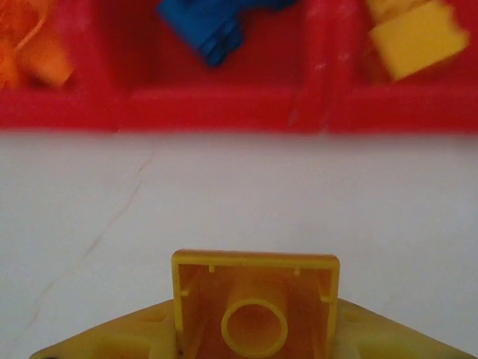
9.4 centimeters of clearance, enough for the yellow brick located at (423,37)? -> Yes
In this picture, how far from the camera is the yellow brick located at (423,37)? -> 19.1 centimeters
